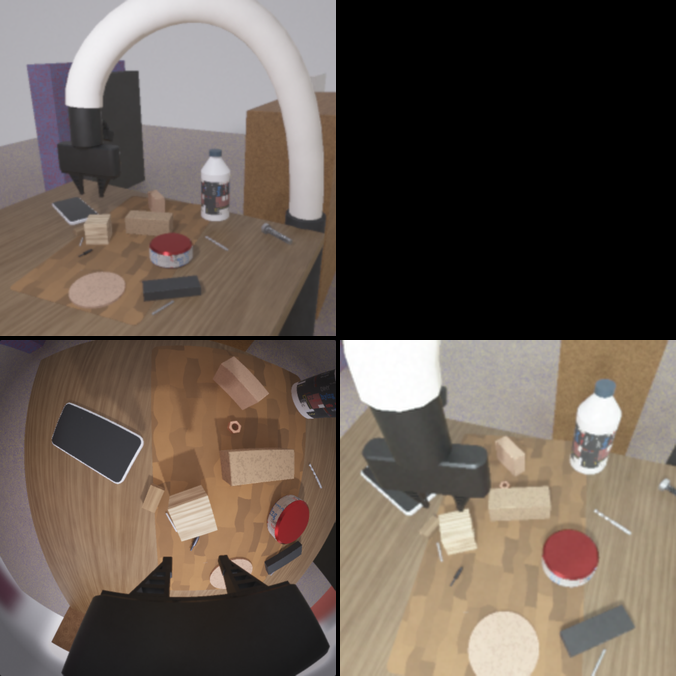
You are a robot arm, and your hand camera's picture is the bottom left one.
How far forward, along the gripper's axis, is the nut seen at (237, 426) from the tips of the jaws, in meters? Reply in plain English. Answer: The along-axis distance from the fingertips to the nut seen at (237, 426) works out to 0.098 meters.
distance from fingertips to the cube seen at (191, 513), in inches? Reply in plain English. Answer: The cube seen at (191, 513) lies roughly 2.4 inches from the fingertips.
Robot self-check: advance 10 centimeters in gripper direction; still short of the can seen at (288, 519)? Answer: No.
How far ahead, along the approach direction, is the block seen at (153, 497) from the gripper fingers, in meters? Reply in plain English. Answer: The along-axis distance from the fingertips to the block seen at (153, 497) works out to 0.096 meters.
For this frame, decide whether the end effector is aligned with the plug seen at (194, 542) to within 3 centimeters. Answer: No.
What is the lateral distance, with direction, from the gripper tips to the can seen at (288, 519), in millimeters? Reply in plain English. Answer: The off-center distance of the can seen at (288, 519) from the gripper centerline is 163 millimeters right.
